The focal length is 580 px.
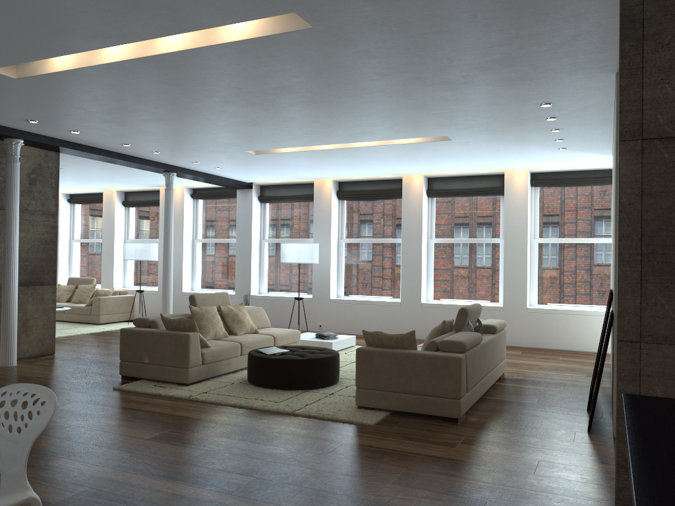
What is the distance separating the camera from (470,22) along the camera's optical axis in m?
3.86

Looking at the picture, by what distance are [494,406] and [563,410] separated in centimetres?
66

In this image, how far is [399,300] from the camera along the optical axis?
36.6ft

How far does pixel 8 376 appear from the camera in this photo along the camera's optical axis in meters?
6.80

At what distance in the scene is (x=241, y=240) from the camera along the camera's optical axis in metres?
12.3

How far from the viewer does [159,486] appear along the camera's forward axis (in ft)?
11.8

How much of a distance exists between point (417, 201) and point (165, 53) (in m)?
6.79

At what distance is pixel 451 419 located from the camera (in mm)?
5136

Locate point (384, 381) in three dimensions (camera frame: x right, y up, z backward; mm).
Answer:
(433, -1179, -5375)

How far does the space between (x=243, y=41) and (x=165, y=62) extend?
2.79ft

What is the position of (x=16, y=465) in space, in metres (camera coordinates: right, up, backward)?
(-1.36, -0.90, -2.47)

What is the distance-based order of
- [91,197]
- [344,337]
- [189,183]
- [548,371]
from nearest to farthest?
1. [548,371]
2. [344,337]
3. [189,183]
4. [91,197]

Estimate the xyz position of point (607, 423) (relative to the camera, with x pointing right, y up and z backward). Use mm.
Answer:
(2391, -1515, -5179)

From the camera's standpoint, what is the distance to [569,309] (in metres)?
9.58

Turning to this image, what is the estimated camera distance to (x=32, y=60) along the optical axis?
187 inches

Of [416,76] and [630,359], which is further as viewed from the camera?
[416,76]

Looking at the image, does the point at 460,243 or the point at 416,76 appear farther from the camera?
the point at 460,243

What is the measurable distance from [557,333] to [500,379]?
3.03m

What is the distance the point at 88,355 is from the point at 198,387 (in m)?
2.93

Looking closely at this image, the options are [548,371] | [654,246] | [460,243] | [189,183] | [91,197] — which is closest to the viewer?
[654,246]

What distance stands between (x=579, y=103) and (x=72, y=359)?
7054 mm

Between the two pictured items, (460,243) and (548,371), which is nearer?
(548,371)

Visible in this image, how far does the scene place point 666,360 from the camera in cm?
285
